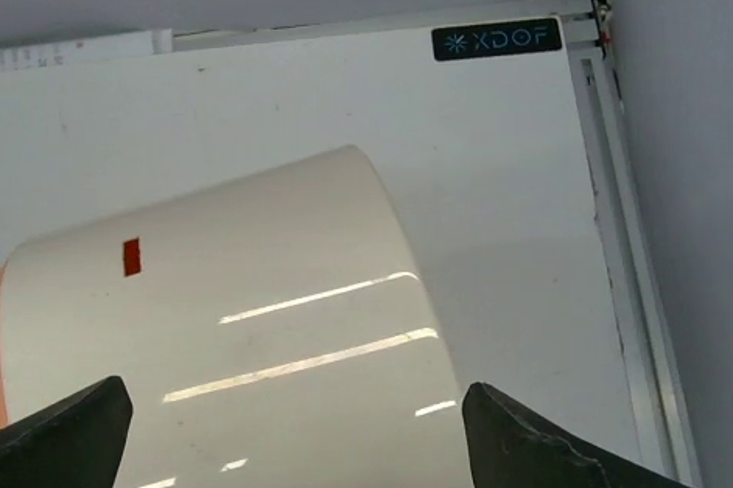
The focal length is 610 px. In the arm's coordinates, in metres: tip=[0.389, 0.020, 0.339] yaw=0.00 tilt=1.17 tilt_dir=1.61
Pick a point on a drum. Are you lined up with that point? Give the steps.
Drum: at (243, 442)
Going straight down, the gripper lands at: (320, 428)
Offset right in the image: about -0.027 m
Offset up in the image: about -0.005 m
Image right, in the arm's axes = (cos(yaw), sin(yaw)) = (cos(0.00), sin(0.00)) = (1.000, 0.000)
Image up, in the arm's axes = (-sin(yaw), cos(yaw)) = (0.000, 1.000)
Move = offset right * image right + offset up * image up = -0.027 * (1.000, 0.000) + (-0.005) * (0.000, 1.000) = (-0.027, -0.005) m
Goal = tip + move = (0.389, 0.020) + (-0.027, -0.005) = (0.362, 0.015) m
Length of the move = sqrt((-0.027)^2 + (-0.005)^2) = 0.027 m
Lined up (within 0.02 m)? 0.027 >= 0.02, so no
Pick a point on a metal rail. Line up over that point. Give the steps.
Metal rail: at (624, 255)
Going straight down, the gripper lands at: (320, 428)
Offset right in the image: about 0.228 m
Offset up in the image: about 0.170 m
Image right, in the arm's axes = (cos(yaw), sin(yaw)) = (cos(0.00), sin(0.00)) = (1.000, 0.000)
Image up, in the arm's axes = (-sin(yaw), cos(yaw)) = (0.000, 1.000)
Move = offset right * image right + offset up * image up = 0.228 * (1.000, 0.000) + 0.170 * (0.000, 1.000) = (0.228, 0.170) m
Goal = tip + move = (0.389, 0.020) + (0.228, 0.170) = (0.617, 0.190) m
Length of the move = sqrt(0.228^2 + 0.170^2) = 0.284 m
Lined up before the move (within 0.02 m)? 0.284 >= 0.02, so no
